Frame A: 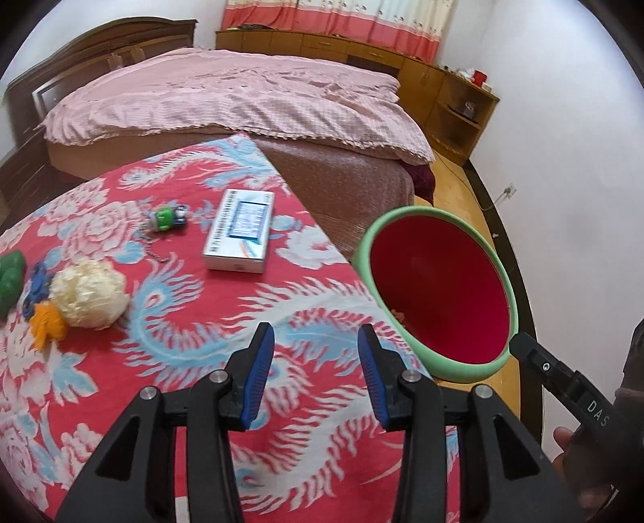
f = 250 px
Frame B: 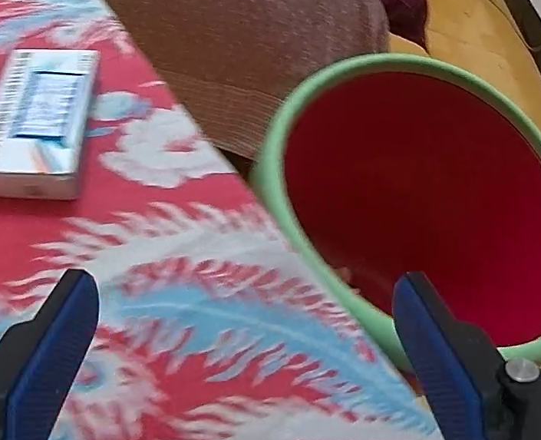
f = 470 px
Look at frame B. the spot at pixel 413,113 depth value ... 0.37 metres.
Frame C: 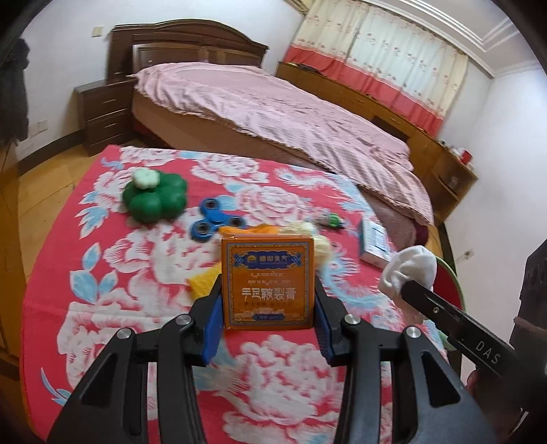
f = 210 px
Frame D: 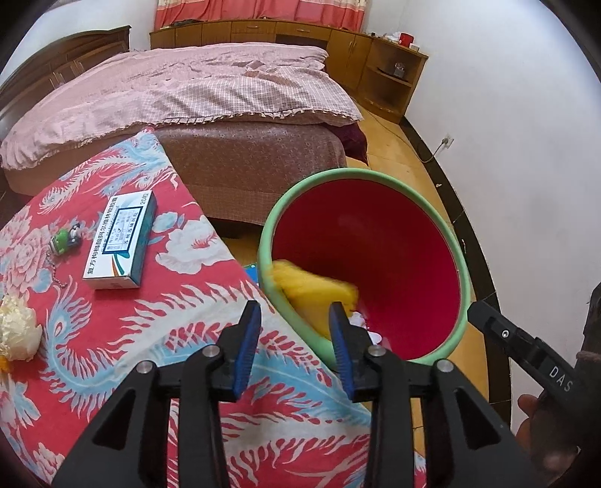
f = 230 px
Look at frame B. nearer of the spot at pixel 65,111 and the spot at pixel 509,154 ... The spot at pixel 65,111.
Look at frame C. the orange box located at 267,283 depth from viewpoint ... 0.10 metres.
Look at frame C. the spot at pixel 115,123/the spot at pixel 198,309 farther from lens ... The spot at pixel 115,123.
